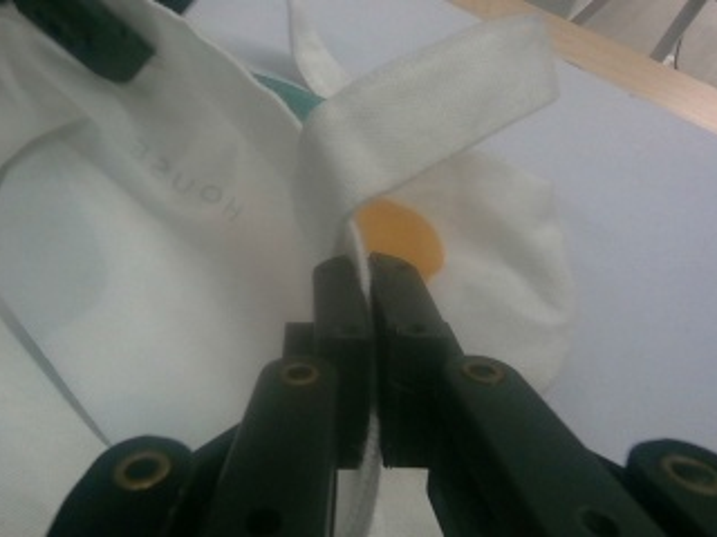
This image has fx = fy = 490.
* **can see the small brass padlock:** false
* **depth order the surface at (61, 23) vs the surface at (662, 23) - farther:** the surface at (662, 23)
* **the strap at (426, 97) depth (from camera):** 0.108 m
* **distance between the surface at (382, 224) and the surface at (682, 175):** 0.211 m
* **estimated depth of the white cloth tote bag at (124, 278):** 0.184 m
